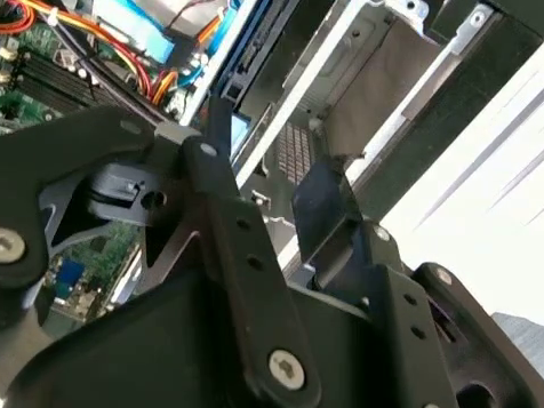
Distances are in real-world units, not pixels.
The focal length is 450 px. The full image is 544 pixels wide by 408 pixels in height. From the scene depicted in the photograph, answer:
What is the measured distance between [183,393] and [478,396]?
70 millimetres

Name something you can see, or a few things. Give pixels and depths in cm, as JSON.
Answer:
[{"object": "disk", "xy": [265, 33], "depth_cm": 19.2}]

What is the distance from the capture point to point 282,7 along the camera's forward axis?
18.6 centimetres

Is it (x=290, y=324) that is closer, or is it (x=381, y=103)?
(x=290, y=324)

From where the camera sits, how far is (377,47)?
0.33 meters

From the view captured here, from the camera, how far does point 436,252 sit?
451 mm

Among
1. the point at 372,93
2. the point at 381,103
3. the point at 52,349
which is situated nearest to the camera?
the point at 52,349

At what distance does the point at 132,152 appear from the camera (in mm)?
100

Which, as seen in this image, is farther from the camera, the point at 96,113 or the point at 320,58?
the point at 320,58

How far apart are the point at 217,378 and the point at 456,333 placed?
0.07m

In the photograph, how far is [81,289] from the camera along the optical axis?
450mm

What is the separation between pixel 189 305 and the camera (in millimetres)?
75

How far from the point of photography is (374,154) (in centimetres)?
20.7

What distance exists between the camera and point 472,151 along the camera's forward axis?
0.39 meters

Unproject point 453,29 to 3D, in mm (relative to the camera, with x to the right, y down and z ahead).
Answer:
(69, -67, 175)

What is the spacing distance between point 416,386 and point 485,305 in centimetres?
46.6

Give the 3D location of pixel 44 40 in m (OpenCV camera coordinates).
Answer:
(-0.175, -0.125, 0.326)

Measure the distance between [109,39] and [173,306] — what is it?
22.6 cm
